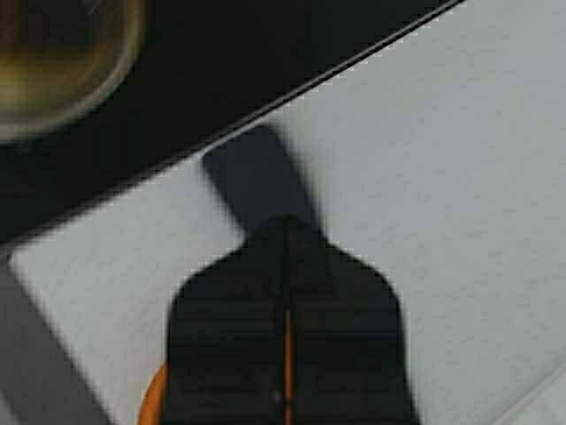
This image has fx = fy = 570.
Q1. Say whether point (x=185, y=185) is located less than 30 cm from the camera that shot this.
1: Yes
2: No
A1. 2

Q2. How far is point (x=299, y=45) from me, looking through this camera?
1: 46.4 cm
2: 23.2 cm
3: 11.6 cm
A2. 1

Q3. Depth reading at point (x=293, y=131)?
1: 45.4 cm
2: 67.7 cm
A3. 1

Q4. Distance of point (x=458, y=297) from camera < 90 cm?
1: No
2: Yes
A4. 2

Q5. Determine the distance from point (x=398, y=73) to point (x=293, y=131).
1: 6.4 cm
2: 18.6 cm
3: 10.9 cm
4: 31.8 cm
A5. 3

